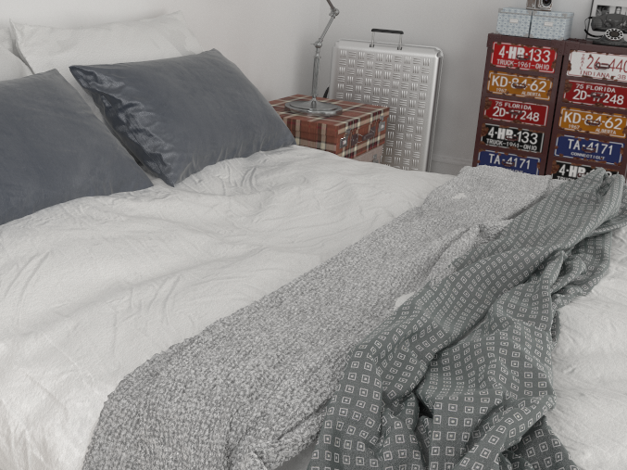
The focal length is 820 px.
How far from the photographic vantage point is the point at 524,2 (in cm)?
429

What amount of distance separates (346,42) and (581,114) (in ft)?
4.18

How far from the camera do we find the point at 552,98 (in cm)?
409

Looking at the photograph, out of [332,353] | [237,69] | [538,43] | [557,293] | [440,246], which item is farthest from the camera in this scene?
[538,43]

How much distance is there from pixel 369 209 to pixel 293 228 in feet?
0.82

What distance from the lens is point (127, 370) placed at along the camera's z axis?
1455mm

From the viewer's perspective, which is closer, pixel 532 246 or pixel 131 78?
pixel 532 246

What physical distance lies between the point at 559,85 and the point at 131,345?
313 centimetres

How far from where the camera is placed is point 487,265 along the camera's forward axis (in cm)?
184

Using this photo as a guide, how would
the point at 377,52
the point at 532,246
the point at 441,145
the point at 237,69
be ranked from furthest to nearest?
the point at 441,145 → the point at 377,52 → the point at 237,69 → the point at 532,246

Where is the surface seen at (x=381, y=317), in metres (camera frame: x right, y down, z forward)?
(0.13, 0.16, 1.64)

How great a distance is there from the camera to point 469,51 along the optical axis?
14.7ft

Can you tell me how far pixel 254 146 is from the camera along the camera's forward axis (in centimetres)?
289

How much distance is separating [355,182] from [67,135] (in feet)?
2.95

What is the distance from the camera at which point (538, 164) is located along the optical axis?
13.8 ft

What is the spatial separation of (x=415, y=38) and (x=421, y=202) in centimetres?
236

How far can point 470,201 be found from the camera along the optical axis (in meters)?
2.44

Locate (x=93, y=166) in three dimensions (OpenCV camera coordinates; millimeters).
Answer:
(-575, -179, 2117)

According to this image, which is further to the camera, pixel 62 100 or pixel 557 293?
pixel 62 100

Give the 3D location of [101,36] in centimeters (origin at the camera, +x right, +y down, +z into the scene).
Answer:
(-70, -66, 268)

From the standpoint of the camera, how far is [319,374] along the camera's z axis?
1.35 m

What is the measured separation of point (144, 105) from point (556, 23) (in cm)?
237

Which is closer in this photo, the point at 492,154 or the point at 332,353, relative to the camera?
the point at 332,353
